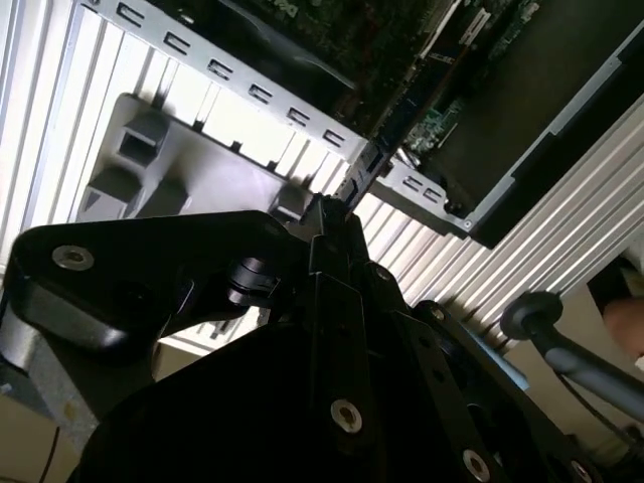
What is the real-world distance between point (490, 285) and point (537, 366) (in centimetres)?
159.9

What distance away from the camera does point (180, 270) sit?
0.081 meters

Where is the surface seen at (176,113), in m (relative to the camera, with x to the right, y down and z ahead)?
(-0.134, -0.119, 0.369)

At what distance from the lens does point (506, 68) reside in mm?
324

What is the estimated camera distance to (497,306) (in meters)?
0.515

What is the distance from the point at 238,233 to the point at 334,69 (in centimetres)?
14.5

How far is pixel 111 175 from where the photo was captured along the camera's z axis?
381 mm

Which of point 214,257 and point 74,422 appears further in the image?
point 214,257

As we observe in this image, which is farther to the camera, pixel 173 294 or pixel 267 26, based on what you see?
pixel 267 26

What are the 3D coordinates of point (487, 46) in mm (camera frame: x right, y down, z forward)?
(142, -165, 336)

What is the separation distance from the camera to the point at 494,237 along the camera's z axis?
253mm

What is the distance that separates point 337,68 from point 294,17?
141mm

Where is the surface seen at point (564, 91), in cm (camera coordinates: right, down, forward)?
(14.2, -8.7, 23.0)

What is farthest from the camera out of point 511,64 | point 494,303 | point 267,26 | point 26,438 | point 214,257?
point 26,438

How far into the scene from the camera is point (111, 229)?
3.13 inches

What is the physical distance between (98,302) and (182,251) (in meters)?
0.023

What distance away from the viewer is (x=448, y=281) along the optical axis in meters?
0.487

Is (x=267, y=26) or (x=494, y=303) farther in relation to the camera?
(x=494, y=303)

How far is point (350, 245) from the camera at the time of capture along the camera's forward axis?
0.449 feet

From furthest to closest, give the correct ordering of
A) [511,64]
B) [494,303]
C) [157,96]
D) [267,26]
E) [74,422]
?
[494,303]
[157,96]
[511,64]
[267,26]
[74,422]

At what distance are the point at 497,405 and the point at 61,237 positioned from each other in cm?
9.8

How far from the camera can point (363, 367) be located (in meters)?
0.075

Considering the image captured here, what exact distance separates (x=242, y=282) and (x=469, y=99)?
1.074 feet
